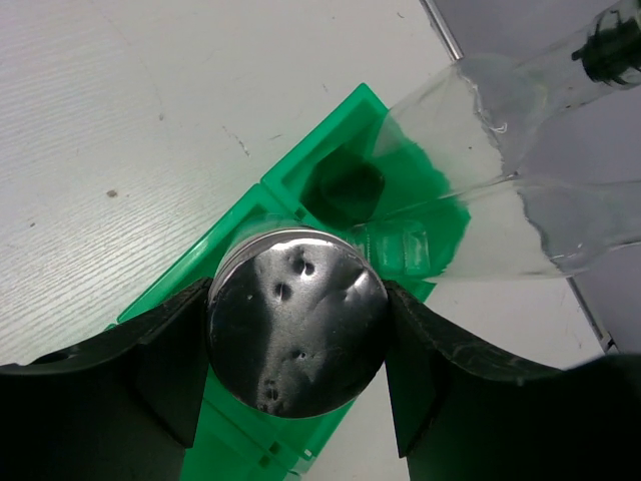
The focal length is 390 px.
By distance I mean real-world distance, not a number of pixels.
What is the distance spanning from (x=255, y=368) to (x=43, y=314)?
0.226m

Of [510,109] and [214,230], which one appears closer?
[510,109]

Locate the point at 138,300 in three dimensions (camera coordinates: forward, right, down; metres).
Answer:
(0.223, -0.099, 0.032)

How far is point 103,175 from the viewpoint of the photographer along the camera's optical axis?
29.4 centimetres

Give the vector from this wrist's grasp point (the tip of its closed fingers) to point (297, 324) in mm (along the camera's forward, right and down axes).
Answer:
(-28, 1, 8)

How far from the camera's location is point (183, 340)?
10.9 centimetres

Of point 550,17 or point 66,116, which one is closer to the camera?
point 66,116

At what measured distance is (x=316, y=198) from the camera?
0.319 m

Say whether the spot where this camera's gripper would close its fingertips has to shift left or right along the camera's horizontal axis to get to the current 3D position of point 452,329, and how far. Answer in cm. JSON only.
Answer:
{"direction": "right", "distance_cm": 3.9}

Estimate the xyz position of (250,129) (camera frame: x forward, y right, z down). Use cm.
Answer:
(34.4, -5.4, -10.0)

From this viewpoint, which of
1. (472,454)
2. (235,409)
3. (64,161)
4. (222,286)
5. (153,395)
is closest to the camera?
(472,454)

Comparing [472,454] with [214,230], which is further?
[214,230]

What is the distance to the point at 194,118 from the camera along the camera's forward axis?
0.326m

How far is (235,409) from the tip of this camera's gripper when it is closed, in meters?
0.128

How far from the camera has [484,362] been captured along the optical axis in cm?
7.2

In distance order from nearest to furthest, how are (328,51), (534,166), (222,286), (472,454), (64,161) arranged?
(472,454), (222,286), (64,161), (328,51), (534,166)

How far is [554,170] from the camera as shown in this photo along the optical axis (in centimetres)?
49.9

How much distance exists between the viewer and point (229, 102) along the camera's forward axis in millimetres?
339

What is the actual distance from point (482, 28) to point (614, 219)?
15.77 inches

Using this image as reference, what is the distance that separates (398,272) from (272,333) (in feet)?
0.736

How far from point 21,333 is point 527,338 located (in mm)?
475

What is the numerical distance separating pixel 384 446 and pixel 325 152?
0.266 metres

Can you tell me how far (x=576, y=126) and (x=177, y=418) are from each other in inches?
20.56

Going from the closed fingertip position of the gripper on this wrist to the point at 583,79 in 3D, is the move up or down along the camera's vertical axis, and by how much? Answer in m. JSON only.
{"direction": "up", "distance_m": 0.079}

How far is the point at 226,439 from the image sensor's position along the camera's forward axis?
233 mm

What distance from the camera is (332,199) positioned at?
0.312m

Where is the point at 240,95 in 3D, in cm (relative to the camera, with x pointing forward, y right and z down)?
(34.4, -6.3, -13.0)
